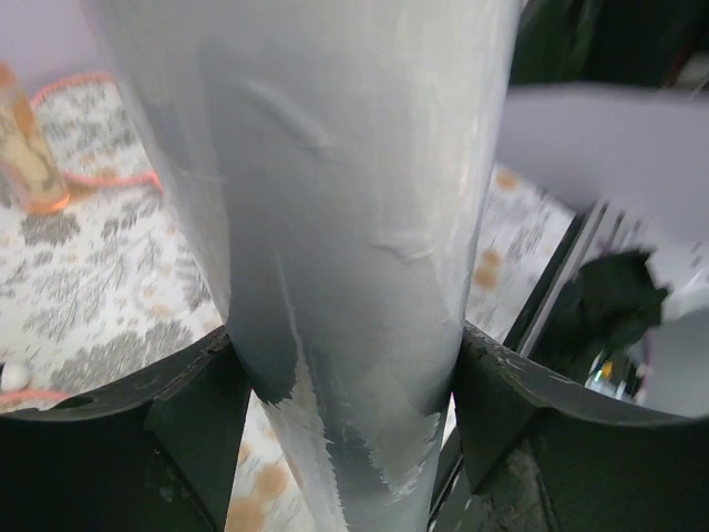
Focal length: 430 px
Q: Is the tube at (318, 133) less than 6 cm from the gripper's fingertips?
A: No
